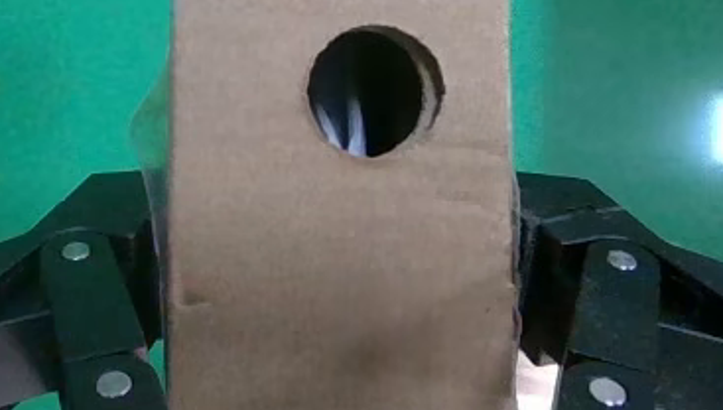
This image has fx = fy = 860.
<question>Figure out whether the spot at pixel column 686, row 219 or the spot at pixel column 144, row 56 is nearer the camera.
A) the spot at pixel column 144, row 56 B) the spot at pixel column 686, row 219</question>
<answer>A</answer>
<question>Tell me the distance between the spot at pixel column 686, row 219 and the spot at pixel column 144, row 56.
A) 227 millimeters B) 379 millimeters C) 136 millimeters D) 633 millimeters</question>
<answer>B</answer>
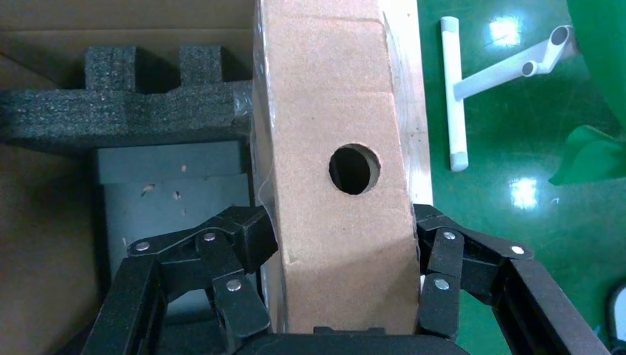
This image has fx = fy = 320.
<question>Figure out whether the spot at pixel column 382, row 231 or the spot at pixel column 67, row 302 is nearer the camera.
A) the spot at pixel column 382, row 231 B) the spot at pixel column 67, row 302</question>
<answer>A</answer>
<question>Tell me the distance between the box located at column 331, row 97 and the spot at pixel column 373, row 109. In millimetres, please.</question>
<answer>16 millimeters</answer>
